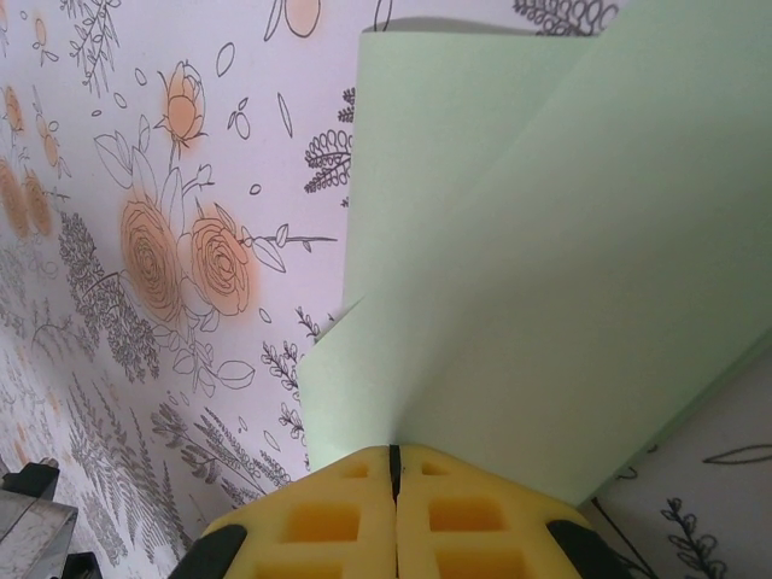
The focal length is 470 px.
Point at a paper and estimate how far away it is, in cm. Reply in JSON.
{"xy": [591, 288], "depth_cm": 6.1}
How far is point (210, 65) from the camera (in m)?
0.10
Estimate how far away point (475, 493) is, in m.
0.07
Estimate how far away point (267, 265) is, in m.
0.11
